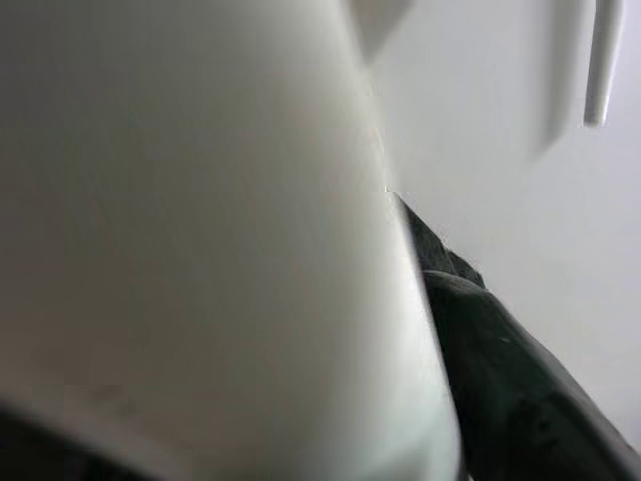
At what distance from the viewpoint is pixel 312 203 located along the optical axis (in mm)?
63

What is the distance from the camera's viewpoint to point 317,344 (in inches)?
2.36

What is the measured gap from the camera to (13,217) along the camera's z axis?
58 millimetres

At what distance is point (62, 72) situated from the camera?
60 mm

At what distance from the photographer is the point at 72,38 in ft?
0.200

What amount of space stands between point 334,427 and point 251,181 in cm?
4.0

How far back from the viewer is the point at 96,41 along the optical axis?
0.062m

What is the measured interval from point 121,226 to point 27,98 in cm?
2.4

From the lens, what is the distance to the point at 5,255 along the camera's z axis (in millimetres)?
57

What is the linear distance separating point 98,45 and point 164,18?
0.011 meters

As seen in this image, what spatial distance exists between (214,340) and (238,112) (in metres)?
0.035

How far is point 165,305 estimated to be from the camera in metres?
0.058

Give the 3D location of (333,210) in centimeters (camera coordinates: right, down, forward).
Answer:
(0.1, -0.5, 6.4)

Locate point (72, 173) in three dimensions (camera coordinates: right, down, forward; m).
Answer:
(-0.036, -0.010, 0.058)

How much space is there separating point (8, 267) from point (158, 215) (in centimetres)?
2.2

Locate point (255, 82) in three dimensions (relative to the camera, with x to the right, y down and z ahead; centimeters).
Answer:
(-1.1, -2.6, 6.8)

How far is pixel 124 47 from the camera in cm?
6.2

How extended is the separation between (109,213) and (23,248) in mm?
13
